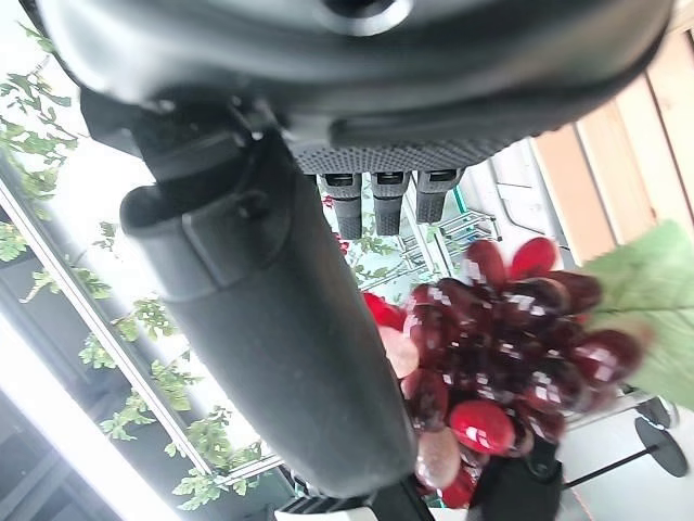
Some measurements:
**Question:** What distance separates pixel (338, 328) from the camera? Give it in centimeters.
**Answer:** 7.2

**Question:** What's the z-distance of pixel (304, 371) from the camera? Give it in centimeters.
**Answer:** 7.0

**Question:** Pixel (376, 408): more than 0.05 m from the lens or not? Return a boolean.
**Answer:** true

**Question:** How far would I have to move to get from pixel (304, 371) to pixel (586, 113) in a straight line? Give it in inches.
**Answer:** 2.9

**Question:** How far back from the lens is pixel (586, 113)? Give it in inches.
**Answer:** 2.3

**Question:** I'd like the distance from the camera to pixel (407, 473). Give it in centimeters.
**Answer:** 9.9

